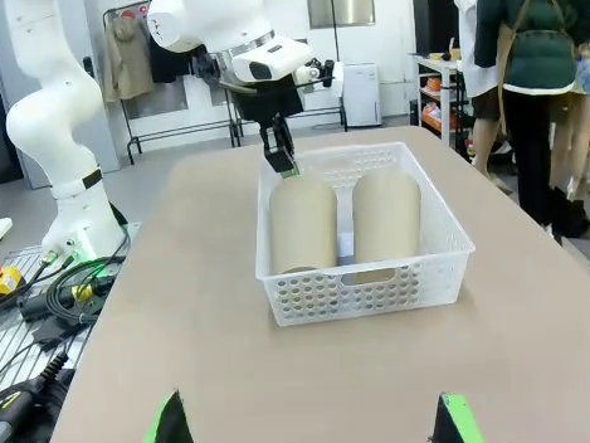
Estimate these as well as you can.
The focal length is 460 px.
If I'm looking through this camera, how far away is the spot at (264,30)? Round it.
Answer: Close to 52 cm.
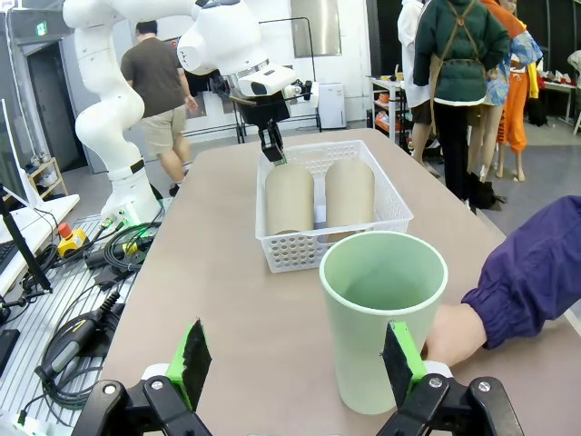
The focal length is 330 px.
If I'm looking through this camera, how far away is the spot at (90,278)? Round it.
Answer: Close to 74 cm.
